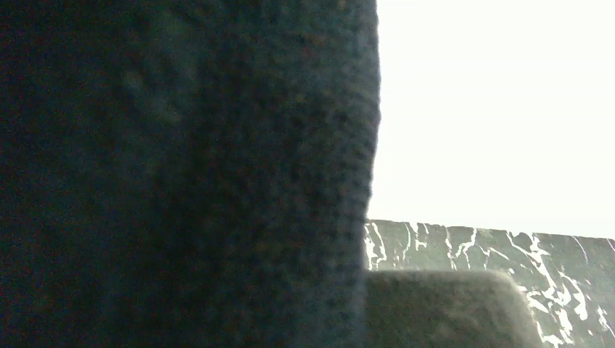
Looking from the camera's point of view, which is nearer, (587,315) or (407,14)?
(407,14)

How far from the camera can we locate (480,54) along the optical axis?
20.9cm

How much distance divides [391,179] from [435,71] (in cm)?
11.4

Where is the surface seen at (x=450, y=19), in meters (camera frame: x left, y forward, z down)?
(-0.094, 0.196, -0.100)

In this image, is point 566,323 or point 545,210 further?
point 545,210

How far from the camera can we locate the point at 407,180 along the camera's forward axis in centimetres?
30.2

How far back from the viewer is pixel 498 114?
237mm

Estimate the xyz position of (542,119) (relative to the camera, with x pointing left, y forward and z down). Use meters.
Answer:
(-0.182, 0.234, -0.043)

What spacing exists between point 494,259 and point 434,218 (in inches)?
2.64

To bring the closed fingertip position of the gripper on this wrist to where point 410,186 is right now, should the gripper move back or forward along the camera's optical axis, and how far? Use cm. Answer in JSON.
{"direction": "forward", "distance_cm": 15.8}

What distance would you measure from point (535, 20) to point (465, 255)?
0.697ft

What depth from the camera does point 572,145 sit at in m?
0.25

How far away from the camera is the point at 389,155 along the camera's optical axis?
0.934 ft

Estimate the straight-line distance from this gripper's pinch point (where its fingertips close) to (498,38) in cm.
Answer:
17.5

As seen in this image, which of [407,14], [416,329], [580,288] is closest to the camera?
[416,329]

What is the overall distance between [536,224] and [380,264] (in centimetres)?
16.5

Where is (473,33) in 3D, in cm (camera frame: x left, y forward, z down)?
(-11.1, 20.0, -9.3)

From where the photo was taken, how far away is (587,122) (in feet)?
0.75

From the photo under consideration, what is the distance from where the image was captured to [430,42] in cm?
20.9

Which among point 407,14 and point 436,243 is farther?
point 436,243

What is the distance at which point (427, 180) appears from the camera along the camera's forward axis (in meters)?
0.30

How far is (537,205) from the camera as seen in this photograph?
11.68 inches

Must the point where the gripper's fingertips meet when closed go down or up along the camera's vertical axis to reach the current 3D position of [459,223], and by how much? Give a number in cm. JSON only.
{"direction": "down", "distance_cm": 3.2}

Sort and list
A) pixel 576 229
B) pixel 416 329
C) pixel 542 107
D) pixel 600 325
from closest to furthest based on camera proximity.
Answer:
pixel 416 329 < pixel 542 107 < pixel 600 325 < pixel 576 229

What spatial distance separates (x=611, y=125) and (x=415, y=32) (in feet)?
0.54

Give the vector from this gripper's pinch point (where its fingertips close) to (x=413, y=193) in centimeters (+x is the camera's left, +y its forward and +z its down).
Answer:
(-11.4, 16.4, -0.1)

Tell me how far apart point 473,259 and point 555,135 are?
0.13m
